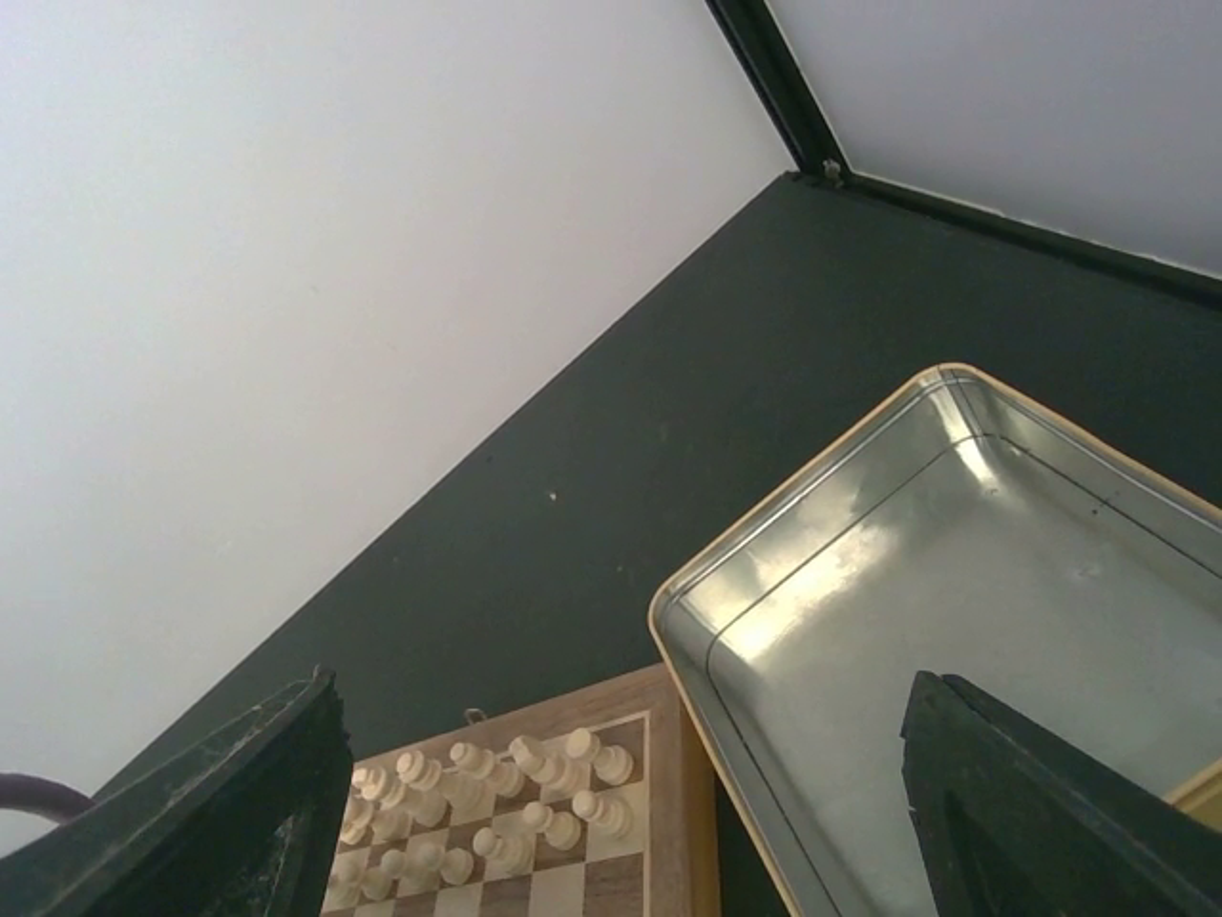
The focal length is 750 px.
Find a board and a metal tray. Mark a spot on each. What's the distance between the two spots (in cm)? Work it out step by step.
Board: at (655, 870), depth: about 30.0 cm
Metal tray: at (969, 535), depth: about 33.5 cm
Difference in the image plane: about 19.5 cm
Depth difference = 33.5 - 30.0 = 3.5 cm
Straight-line distance = sqrt(difference in the image plane^2 + depth difference^2) = sqrt(19.5^2 + 3.5^2) = 19.8 cm
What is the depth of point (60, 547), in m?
0.643
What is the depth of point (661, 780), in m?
0.324
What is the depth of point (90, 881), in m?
0.053
